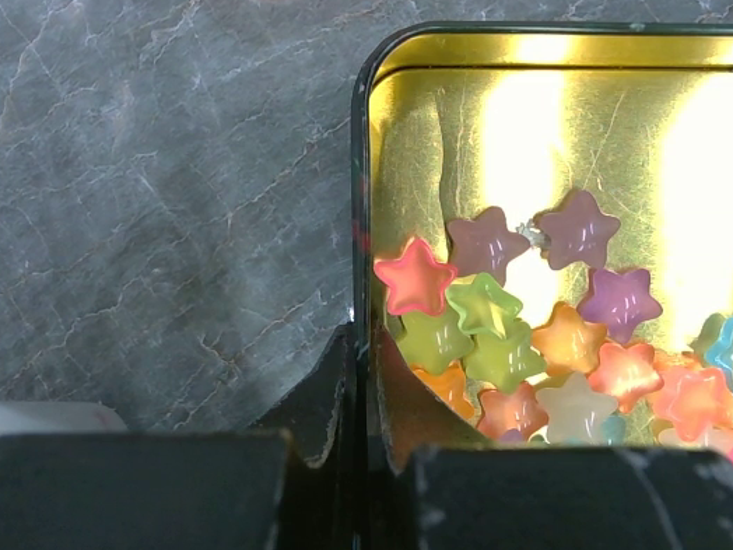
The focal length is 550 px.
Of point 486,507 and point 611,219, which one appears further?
point 611,219

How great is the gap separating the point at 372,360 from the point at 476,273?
66mm

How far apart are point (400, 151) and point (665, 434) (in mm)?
119

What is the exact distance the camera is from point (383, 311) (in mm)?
164

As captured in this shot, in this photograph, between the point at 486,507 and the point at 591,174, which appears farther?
the point at 591,174

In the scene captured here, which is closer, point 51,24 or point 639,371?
point 639,371

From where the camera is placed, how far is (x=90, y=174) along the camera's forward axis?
213 millimetres

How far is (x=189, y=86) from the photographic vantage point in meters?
0.21

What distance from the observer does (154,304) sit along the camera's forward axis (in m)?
0.21

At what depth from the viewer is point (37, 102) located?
0.21 m

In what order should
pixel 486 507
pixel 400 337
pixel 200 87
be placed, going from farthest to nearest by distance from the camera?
pixel 200 87 → pixel 400 337 → pixel 486 507

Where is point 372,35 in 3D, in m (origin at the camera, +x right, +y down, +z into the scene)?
(0.002, -0.086, 0.197)

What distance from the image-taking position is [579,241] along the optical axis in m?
0.17

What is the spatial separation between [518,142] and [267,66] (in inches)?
3.81

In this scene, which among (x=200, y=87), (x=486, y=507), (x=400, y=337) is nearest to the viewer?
(x=486, y=507)

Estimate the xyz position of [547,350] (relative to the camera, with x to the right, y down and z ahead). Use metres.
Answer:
(0.055, 0.023, 0.167)

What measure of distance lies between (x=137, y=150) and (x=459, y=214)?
12.7cm

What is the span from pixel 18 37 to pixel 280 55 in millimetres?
107

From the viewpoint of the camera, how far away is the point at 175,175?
0.683 feet

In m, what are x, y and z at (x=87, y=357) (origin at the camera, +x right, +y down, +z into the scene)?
(-0.110, 0.033, 0.216)

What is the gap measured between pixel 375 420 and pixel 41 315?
18.6cm

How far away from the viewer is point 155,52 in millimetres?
207

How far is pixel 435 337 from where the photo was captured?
0.17 metres
